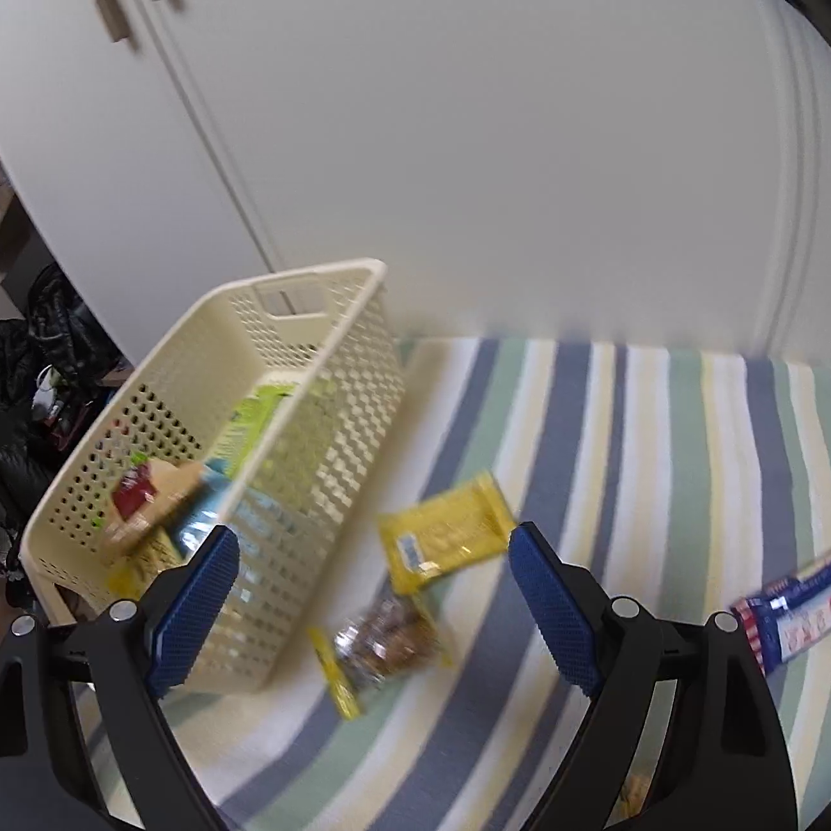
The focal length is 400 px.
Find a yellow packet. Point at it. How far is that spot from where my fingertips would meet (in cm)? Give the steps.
Where the fingertips would meet: pixel (378, 530), depth ≈ 12.9 cm
Yellow packet: pixel (462, 526), depth ≈ 21.2 cm
Forward = object depth - fingertip depth = 21.2 - 12.9 = 8.3 cm
Right of the fingertips ≈ 4.8 cm
Down from the fingertips ≈ 2.2 cm
Distance = √(forward² + right² + down²) = √(8.3² + 4.8² + 2.2²) = 9.8 cm
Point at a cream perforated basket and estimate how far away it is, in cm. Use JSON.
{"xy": [312, 327], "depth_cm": 30.6}
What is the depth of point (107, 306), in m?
0.508
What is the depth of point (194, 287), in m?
0.402
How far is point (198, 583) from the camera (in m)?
0.080
